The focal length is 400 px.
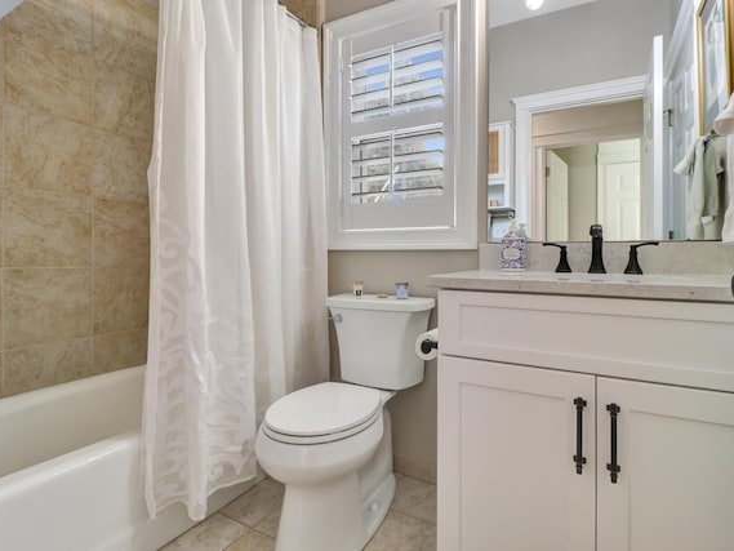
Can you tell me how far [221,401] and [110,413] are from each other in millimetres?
539

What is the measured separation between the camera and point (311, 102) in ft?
6.22

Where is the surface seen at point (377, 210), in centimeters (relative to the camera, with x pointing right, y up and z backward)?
(5, 31, -191)

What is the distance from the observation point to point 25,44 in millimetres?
1501

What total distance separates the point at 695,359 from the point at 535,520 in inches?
21.5

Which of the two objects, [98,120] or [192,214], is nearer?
[192,214]

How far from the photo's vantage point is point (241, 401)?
1.51 m

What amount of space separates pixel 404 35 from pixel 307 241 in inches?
40.6

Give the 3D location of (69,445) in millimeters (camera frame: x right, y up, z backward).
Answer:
(-1083, -621, -1525)

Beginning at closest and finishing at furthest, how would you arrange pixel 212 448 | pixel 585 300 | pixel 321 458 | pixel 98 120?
pixel 585 300 < pixel 321 458 < pixel 212 448 < pixel 98 120

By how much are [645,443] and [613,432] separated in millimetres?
66

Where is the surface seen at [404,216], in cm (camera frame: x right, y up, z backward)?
(17, 27, -184)

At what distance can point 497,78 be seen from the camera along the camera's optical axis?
1.63m

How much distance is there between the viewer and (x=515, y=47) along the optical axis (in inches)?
62.8

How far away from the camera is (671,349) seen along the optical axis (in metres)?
0.85

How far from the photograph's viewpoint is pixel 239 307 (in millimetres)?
1495

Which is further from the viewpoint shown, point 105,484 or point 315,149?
point 315,149

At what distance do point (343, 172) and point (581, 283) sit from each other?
4.39 ft

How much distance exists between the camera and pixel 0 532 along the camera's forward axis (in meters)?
1.02

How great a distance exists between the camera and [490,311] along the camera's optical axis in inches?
42.2

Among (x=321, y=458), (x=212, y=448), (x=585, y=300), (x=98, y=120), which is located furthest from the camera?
(x=98, y=120)

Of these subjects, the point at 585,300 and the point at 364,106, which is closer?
the point at 585,300

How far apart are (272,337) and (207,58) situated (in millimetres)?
1045
